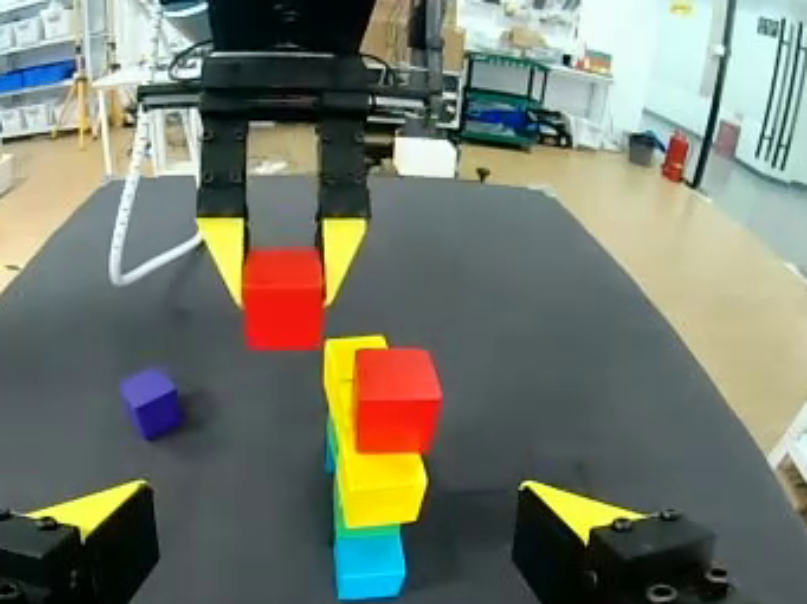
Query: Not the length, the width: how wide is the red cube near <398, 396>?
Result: around 3.1 cm
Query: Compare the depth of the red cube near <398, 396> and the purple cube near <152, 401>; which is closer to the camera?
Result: the red cube
